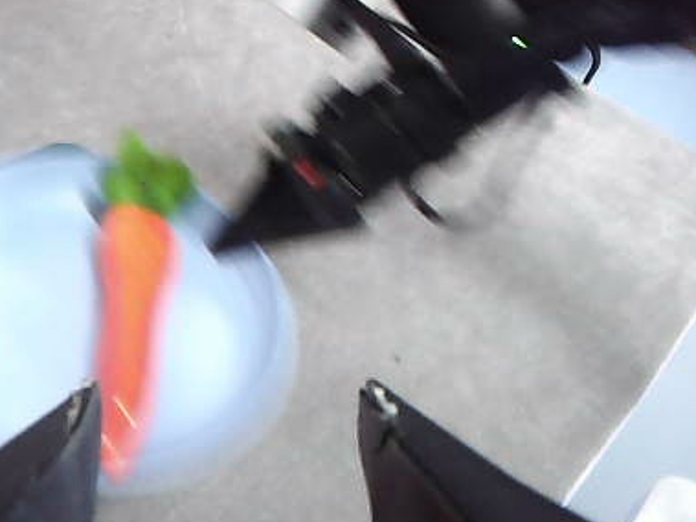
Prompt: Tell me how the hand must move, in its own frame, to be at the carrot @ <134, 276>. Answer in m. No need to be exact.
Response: It's 0.06 metres left, 0.12 metres down and 0.34 metres forward.

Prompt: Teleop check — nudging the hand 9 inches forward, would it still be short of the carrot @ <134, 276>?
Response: Yes

